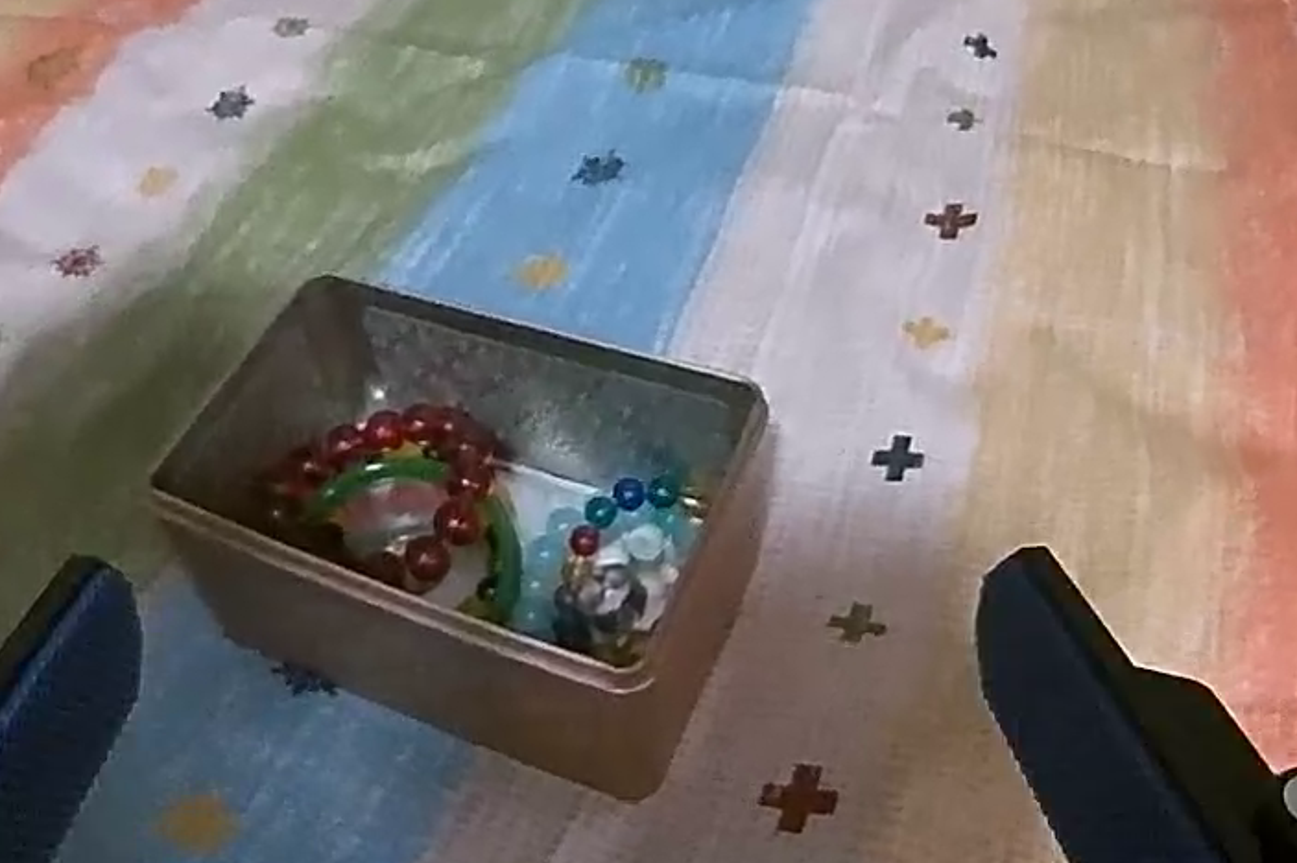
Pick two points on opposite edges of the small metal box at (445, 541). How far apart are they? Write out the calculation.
Physical span ≈ 11.0 cm
Edge pixels: (385, 702), (526, 326)
Span in the image = √((526 − 385)² + (702 − 326)²) = 402 px
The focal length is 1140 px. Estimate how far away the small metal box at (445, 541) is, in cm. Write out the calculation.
Depth = focal length × physical span / span in the image = 1140 × 11.0 / 402 = 31.2 cm
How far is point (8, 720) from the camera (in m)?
0.08
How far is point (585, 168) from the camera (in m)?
0.46
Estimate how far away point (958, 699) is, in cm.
27.7
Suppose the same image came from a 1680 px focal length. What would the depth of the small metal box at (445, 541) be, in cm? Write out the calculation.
Depth = focal length × physical span / span in the image = 1680 × 11.0 / 402 = 46.0 cm
